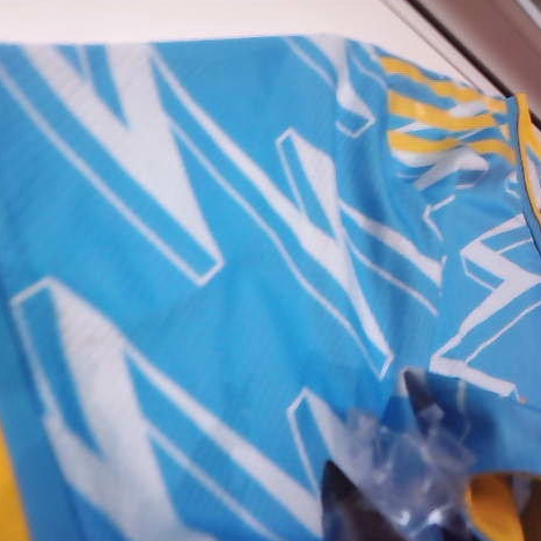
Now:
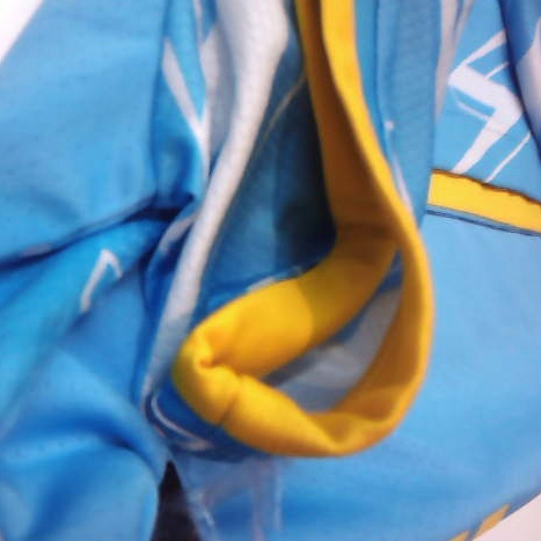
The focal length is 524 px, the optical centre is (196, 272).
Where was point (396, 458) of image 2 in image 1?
out of view
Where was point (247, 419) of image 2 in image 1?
out of view
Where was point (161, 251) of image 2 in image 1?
out of view
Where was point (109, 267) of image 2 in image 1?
out of view
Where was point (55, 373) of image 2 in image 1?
out of view
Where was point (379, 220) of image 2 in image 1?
out of view
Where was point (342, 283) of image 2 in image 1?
out of view
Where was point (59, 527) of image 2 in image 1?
out of view
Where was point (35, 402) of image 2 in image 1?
out of view
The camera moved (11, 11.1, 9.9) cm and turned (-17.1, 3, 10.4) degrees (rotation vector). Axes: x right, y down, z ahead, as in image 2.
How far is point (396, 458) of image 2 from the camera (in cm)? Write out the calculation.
Same point in image 1: out of view, so can't triangulate
Estimated depth ≈ 15.5 cm
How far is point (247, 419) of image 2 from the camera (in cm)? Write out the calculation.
Same point in image 1: out of view, so can't triangulate
Estimated depth ≈ 9.6 cm
